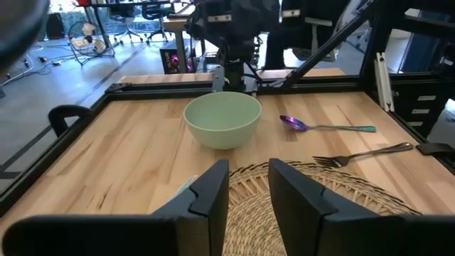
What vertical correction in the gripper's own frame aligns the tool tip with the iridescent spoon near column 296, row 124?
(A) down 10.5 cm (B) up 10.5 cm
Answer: (A) down 10.5 cm
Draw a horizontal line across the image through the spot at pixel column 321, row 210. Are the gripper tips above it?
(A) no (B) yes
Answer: (B) yes
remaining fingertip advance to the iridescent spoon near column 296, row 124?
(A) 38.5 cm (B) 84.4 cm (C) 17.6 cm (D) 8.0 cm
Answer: (A) 38.5 cm
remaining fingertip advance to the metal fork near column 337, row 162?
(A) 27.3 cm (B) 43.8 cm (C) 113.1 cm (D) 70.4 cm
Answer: (A) 27.3 cm
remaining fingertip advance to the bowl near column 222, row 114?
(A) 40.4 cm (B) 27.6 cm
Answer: (A) 40.4 cm
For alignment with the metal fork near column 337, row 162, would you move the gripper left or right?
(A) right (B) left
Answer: (A) right
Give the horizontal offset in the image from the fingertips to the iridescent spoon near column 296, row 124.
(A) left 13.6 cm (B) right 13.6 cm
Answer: (B) right 13.6 cm
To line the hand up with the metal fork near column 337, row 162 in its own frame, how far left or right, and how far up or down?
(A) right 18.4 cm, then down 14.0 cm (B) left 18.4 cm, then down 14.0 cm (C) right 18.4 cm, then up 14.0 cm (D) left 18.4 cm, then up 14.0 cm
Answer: (A) right 18.4 cm, then down 14.0 cm
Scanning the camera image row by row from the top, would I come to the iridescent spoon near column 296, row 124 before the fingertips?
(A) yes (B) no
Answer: (A) yes
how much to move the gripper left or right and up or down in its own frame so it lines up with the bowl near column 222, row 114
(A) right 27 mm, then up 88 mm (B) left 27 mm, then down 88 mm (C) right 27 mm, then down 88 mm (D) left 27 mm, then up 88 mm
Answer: (B) left 27 mm, then down 88 mm
